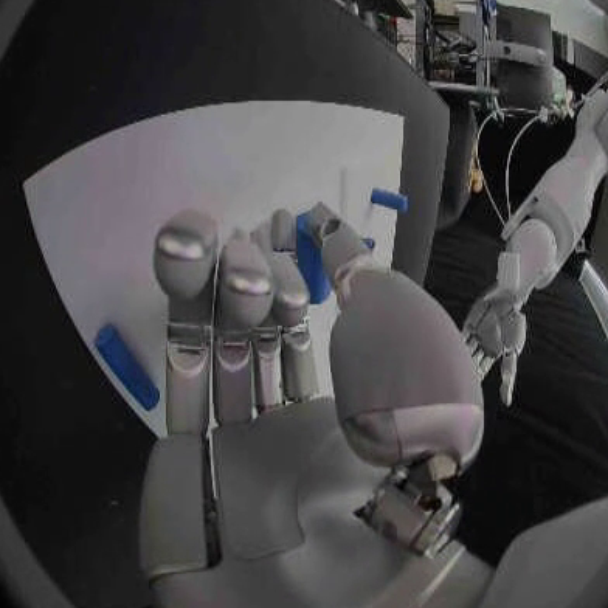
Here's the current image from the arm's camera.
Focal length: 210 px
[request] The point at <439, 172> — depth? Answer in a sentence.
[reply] From where the picture was taken, the point at <439, 172> is about 0.458 m away.
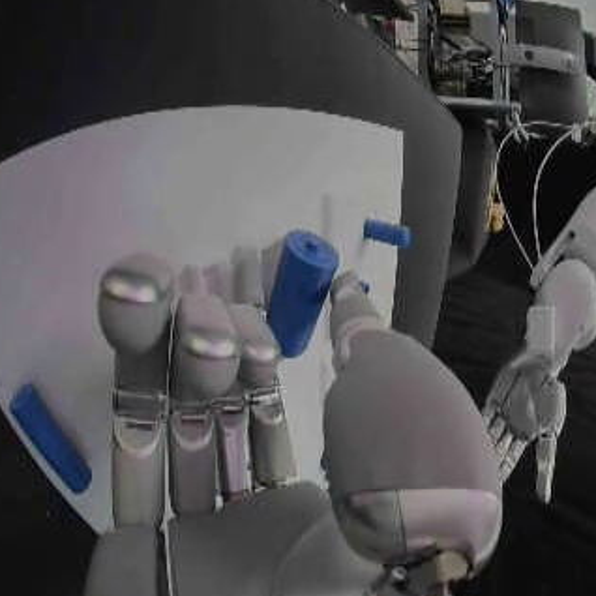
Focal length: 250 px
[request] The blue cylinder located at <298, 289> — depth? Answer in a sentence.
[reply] From where the picture was taken, the blue cylinder located at <298, 289> is about 0.147 m away.
